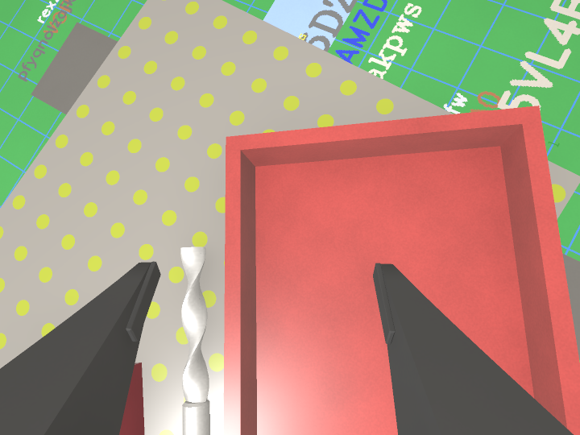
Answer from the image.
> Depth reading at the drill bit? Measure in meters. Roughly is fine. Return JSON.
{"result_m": 0.15}
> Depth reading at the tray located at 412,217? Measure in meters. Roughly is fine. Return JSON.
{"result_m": 0.15}
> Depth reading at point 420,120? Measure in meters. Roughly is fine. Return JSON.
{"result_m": 0.13}
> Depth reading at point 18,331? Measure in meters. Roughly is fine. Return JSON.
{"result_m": 0.18}
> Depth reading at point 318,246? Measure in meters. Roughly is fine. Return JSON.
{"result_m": 0.15}
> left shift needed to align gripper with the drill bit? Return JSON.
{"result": true}
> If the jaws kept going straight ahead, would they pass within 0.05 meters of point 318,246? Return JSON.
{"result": true}
